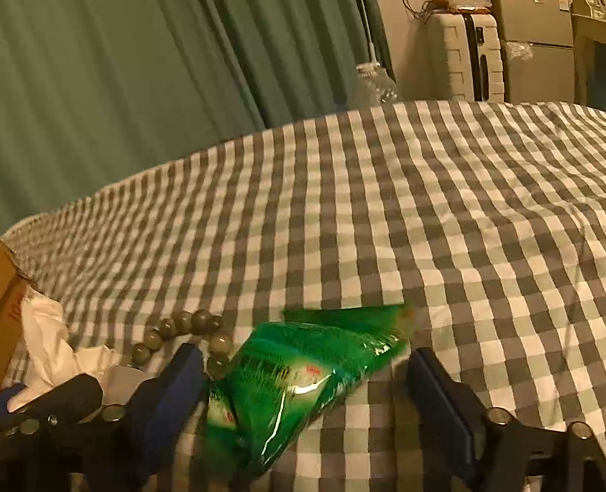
Determine whether pixel <273, 378> is positioned farther from the camera than pixel <525, 269>.
Answer:
no
Determine whether pixel <250, 105> is positioned farther from the camera than pixel <64, 103>.
Answer:
yes
Determine whether pixel <236, 99> is positioned farther from the camera than pixel <215, 269>.
Answer:
yes
How far is pixel <215, 269> away from pixel <504, 346>? Round it.
Answer:
Around 16 centimetres.
Depth of pixel <504, 346> from the viewer? Round it.
Answer:
Its depth is about 10 centimetres.
